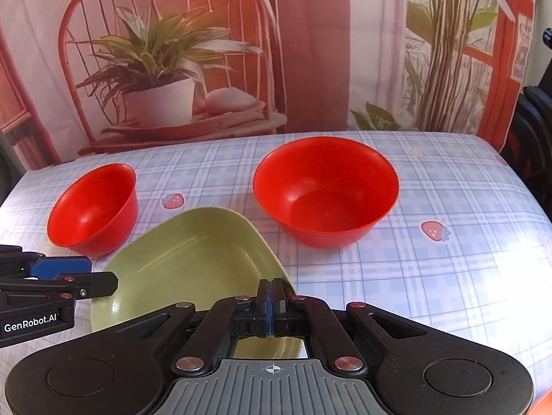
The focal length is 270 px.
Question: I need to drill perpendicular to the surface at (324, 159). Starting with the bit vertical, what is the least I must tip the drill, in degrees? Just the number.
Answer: 64

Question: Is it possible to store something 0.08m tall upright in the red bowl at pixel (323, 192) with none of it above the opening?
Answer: no

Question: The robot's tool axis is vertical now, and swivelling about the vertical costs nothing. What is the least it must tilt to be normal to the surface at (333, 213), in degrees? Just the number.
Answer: 5

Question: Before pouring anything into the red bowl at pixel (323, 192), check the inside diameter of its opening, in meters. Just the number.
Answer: 0.11

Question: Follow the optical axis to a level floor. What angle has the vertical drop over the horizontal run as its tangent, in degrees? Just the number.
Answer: 46

